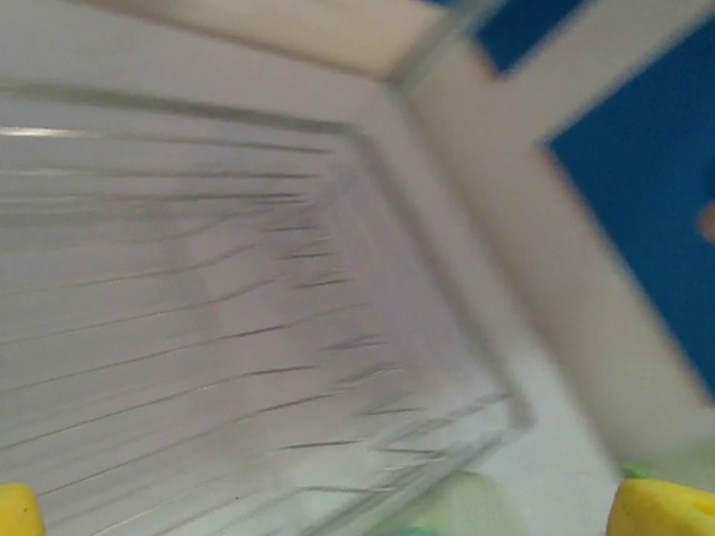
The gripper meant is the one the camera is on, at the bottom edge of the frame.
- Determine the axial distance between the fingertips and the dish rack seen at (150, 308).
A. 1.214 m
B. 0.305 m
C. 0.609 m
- B.
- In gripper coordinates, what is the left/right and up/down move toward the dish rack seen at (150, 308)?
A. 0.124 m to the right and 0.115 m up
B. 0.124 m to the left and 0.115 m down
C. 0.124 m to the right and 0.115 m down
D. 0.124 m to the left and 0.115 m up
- B.
